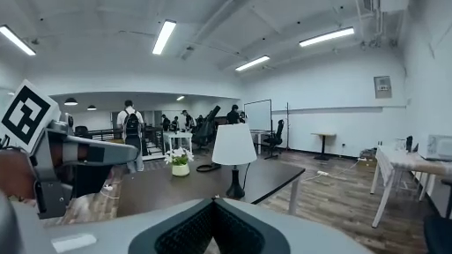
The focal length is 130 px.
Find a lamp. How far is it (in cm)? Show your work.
Position in the image: (234, 149)
Edge pixels: (212, 160), (253, 160)
Size in the image = 253 - 212 = 41 px
True size: about 17.7 cm
Distance from the camera = focal length * true size / size in the image = 130 * 17.7 / 41 = 56.1 cm
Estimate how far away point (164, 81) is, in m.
3.889
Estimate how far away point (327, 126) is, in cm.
311.5
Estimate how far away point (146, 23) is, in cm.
229.7
